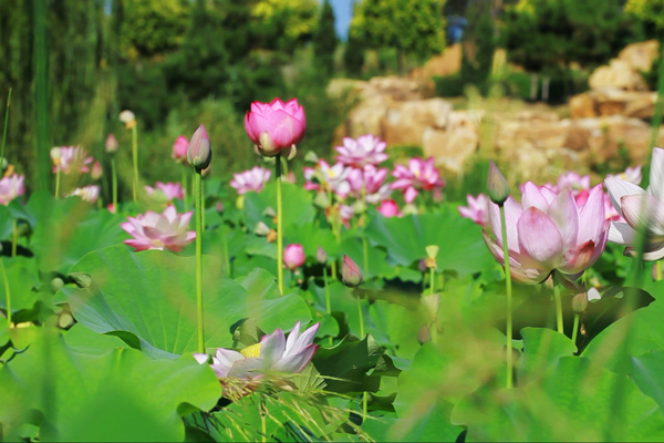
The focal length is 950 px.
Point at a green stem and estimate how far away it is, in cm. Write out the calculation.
Pixel: (509, 302)
Edge pixels: (500, 205), (509, 387)
Apparent span = sqrt((509 - 500)^2 + (387 - 205)^2) = 182 px
True span ≈ 29.5 cm
Depth = focal length * true span / apparent span = 950 * 29.5 / 182 = 154.0 cm
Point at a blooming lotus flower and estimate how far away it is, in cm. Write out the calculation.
Pixel: (266, 356)
Edge pixels: (198, 362), (317, 344)
Apparent span = sqrt((317 - 198)^2 + (362 - 344)^2) = 120 px
True span ≈ 19.3 cm
Depth = focal length * true span / apparent span = 950 * 19.3 / 120 = 152.8 cm
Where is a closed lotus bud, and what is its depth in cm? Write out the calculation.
Pixel: (199, 150)
Edge pixels: (198, 171), (200, 125)
Apparent span = sqrt((200 - 198)^2 + (171 - 125)^2) = 46 px
True span ≈ 7.9 cm
Depth = focal length * true span / apparent span = 950 * 7.9 / 46 = 163.2 cm
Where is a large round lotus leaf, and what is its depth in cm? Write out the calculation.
Pixel: (168, 301)
Edge pixels: (60, 290), (310, 317)
Apparent span = sqrt((310 - 60)^2 + (317 - 290)^2) = 251 px
True span ≈ 49.9 cm
Depth = focal length * true span / apparent span = 950 * 49.9 / 251 = 188.9 cm
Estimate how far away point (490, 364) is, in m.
1.60
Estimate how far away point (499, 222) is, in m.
1.67
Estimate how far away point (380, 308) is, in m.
2.46
